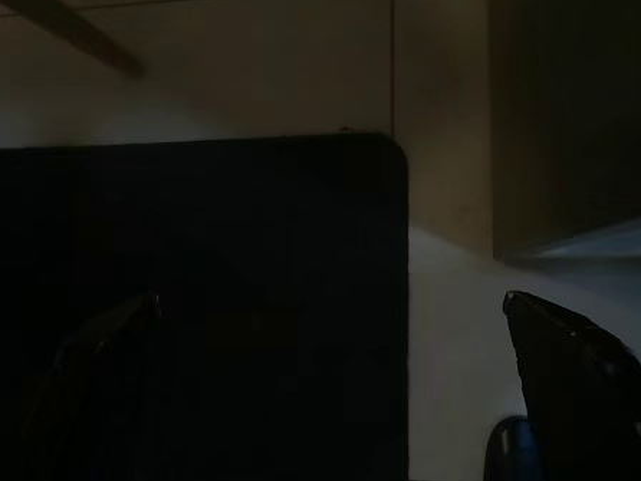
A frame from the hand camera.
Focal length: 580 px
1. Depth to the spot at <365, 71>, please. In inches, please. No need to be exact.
Roughly 27 inches
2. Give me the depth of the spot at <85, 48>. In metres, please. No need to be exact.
Roughly 0.64 metres
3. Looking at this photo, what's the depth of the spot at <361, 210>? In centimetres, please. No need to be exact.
Roughly 66 centimetres
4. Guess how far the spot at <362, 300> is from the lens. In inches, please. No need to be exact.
Roughly 26 inches
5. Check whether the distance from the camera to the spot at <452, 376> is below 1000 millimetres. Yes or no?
Yes
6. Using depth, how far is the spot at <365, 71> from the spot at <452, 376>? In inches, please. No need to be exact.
Roughly 14 inches
